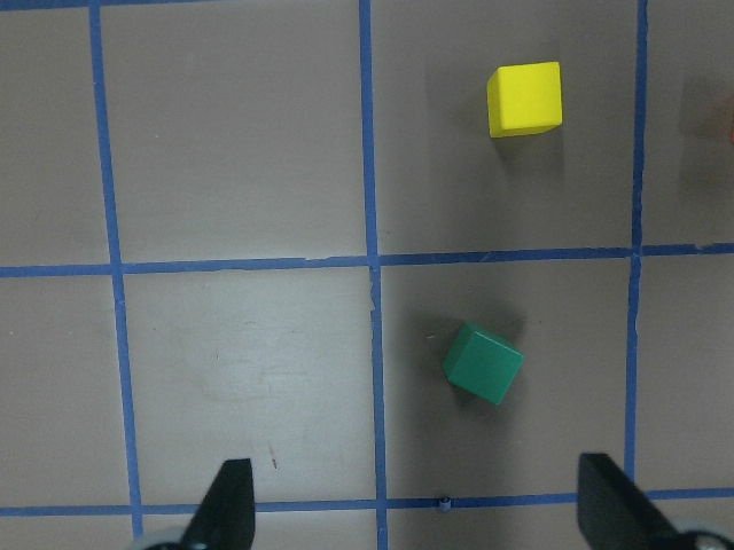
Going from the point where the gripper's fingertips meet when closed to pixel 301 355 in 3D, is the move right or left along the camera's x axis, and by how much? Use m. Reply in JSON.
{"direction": "left", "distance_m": 0.077}

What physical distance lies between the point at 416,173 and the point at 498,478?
11.88 inches

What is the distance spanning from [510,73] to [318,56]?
168 millimetres

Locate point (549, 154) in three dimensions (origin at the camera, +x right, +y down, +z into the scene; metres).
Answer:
(0.162, -0.111, 0.478)

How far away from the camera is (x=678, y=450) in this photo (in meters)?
0.510

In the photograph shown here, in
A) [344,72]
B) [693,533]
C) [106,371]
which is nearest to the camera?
[693,533]

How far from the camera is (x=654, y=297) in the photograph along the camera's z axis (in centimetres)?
49.3

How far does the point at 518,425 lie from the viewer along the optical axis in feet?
1.666

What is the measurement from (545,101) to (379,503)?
39.6 centimetres

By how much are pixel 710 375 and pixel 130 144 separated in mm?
579

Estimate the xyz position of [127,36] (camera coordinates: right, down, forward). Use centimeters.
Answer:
(-21.4, -21.3, 46.9)

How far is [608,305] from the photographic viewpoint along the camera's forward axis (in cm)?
49.4

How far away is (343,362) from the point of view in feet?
1.646

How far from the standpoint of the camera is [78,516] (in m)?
0.521

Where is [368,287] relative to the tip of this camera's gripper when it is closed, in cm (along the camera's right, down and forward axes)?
(-1.4, -4.8, 33.3)

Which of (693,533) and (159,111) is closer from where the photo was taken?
(693,533)

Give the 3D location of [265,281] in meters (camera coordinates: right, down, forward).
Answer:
(-0.097, 0.004, 0.494)

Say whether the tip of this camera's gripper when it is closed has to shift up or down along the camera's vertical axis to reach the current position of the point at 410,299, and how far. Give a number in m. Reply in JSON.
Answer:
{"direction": "up", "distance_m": 0.037}

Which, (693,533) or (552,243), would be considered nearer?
(693,533)

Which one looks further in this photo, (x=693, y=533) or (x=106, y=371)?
(x=106, y=371)

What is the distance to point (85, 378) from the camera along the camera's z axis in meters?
0.505

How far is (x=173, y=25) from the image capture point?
1.534ft

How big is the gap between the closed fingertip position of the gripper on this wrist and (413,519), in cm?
40.2

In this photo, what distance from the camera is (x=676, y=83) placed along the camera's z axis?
47.1 centimetres

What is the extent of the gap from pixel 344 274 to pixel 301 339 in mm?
74

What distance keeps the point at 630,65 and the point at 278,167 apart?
0.326 metres

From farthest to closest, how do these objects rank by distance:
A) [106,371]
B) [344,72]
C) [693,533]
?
[106,371]
[344,72]
[693,533]
